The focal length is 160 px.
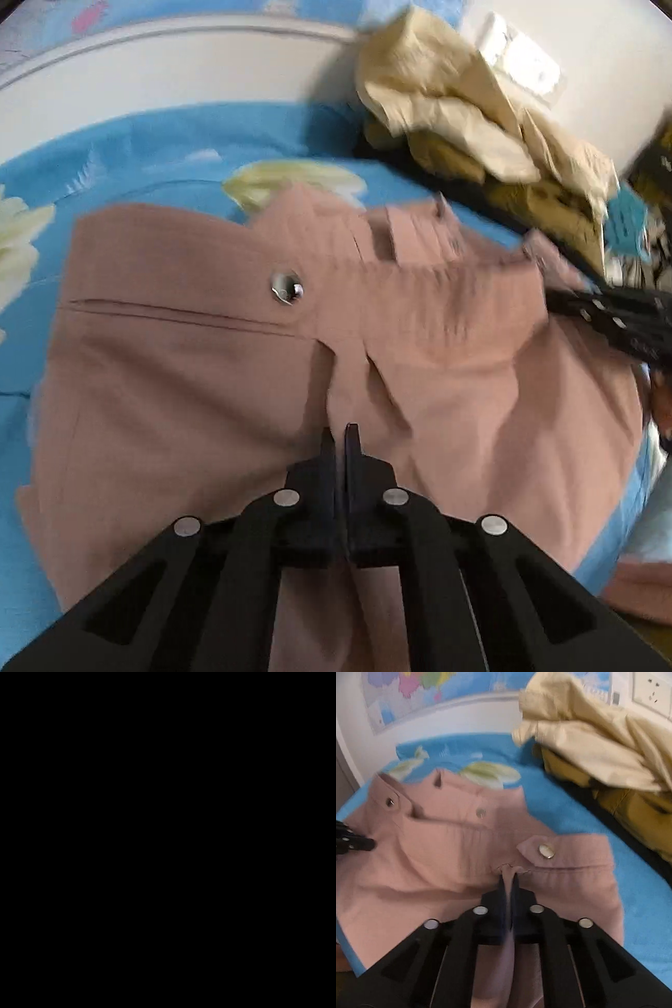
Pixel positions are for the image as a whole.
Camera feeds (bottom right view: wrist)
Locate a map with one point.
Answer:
(415, 688)

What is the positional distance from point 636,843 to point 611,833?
37 millimetres

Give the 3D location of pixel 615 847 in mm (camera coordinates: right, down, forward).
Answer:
(131, 8, 155)

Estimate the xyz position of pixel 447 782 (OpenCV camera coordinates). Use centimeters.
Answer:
(-8.1, -8.1, 20.4)

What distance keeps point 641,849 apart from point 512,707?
31.3 cm

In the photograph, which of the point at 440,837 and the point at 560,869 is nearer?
the point at 560,869

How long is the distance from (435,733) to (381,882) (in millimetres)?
411

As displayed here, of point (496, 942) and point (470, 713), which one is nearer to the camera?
point (496, 942)

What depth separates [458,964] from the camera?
0.044 m

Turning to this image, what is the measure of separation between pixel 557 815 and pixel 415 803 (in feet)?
0.605

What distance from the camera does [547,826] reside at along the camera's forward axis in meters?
0.176

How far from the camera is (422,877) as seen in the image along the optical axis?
133 mm

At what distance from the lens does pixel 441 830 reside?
146mm

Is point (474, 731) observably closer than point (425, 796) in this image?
No

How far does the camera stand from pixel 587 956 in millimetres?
46

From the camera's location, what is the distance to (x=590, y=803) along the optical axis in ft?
0.604

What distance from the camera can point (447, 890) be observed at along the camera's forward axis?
12.4 cm

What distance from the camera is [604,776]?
0.435 ft
